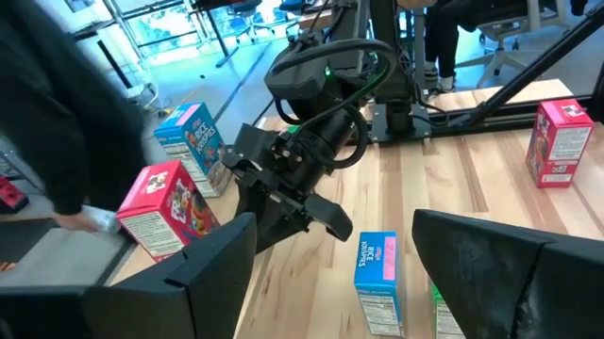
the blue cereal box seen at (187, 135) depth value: 42 cm
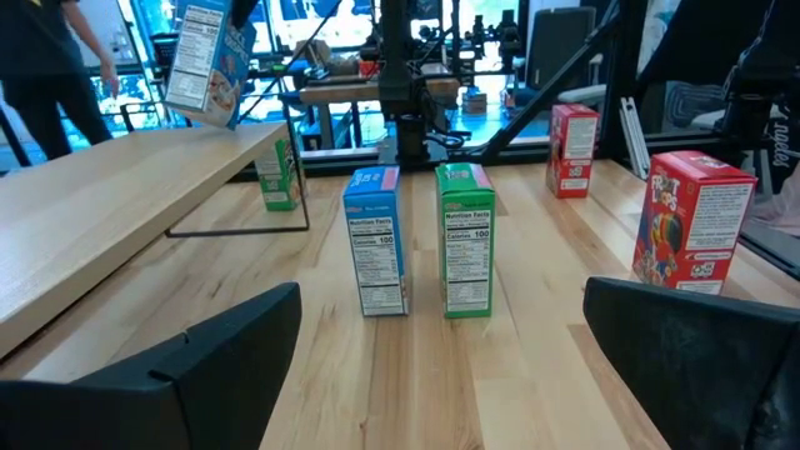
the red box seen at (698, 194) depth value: 32 cm
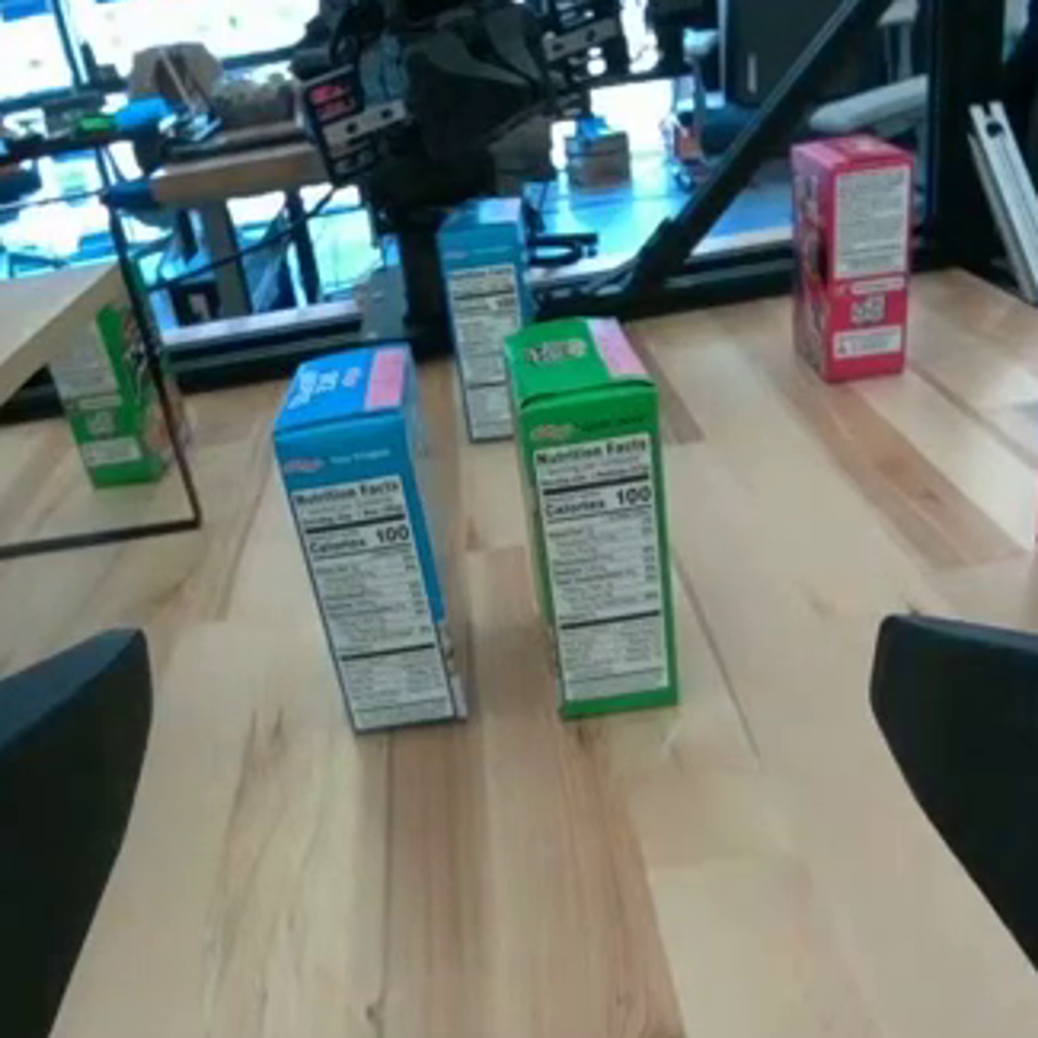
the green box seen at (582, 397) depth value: 33 cm
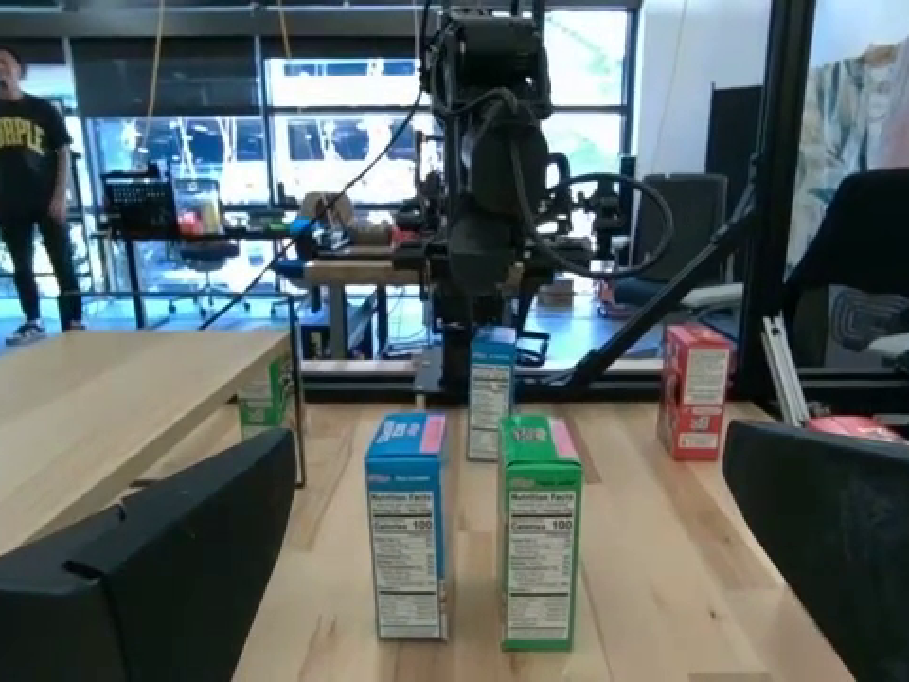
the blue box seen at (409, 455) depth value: 36 cm
